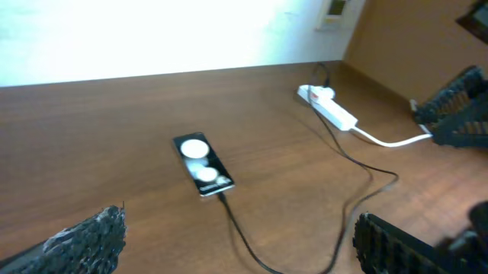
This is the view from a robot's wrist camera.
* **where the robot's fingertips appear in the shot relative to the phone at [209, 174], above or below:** below
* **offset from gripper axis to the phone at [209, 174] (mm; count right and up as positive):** [-69, -205]
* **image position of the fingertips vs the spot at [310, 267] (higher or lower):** higher
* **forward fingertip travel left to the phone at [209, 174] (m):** 0.33
